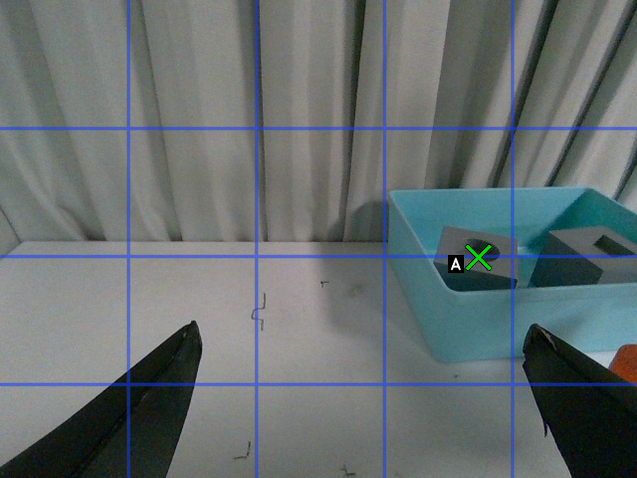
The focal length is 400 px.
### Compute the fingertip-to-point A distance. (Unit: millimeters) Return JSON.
{"value_mm": 416}

